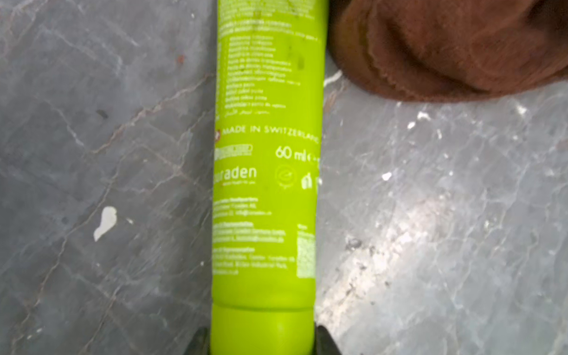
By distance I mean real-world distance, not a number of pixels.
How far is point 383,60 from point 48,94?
121 millimetres

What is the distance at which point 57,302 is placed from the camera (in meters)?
0.102

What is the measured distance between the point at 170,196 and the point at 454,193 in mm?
109

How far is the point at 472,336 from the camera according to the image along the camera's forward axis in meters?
0.126

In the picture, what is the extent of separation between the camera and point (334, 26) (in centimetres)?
11.3

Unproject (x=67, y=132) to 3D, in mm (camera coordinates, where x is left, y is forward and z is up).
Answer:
(78, 105, 15)

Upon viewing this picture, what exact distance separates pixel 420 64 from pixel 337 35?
32mm

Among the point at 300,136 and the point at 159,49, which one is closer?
the point at 300,136

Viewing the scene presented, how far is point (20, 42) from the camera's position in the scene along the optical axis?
0.104 metres

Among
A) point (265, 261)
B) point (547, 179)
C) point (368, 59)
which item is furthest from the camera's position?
point (547, 179)

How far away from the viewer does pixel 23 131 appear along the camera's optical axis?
0.337 feet

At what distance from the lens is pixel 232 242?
0.269 ft

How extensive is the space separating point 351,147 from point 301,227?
4.9 centimetres

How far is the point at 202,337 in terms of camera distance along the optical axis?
0.087 m

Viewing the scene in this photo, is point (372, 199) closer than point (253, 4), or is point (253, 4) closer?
point (253, 4)

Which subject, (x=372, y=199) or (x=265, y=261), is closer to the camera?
(x=265, y=261)

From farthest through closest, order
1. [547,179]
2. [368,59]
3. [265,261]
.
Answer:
[547,179] > [368,59] > [265,261]

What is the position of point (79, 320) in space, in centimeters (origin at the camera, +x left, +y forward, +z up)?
(7.0, 10.3, -4.5)

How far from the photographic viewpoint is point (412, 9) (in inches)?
4.09

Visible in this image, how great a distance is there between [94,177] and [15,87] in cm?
4.2

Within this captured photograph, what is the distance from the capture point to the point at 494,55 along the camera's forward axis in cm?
12.4

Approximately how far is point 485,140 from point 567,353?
0.082m

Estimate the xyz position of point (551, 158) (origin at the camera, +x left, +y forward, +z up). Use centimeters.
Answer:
(-10.8, 13.7, 0.8)
